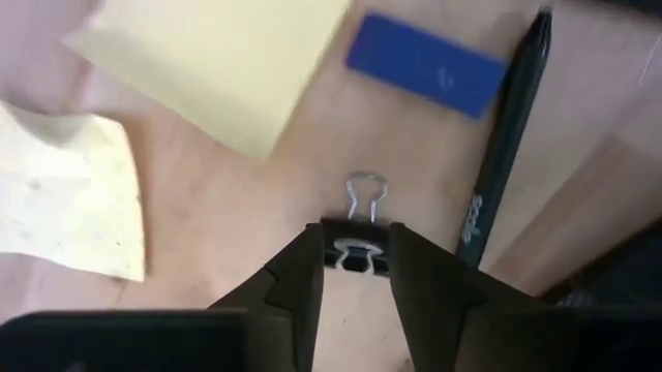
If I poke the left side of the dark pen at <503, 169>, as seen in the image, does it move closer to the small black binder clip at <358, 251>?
No.
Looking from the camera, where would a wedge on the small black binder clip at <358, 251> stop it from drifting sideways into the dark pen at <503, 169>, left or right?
Right.
